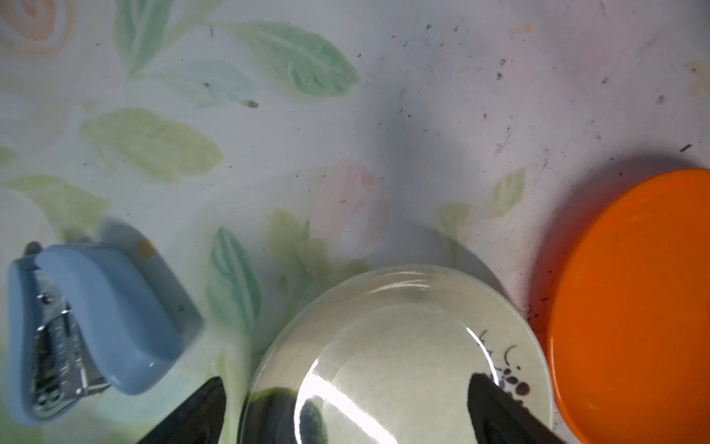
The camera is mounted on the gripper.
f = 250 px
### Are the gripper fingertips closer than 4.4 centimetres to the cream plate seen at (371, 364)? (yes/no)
Yes

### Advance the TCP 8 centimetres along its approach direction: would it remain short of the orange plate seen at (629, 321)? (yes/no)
No

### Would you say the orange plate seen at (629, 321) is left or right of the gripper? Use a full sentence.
For alignment with the orange plate seen at (629, 321), the direction of travel is right.

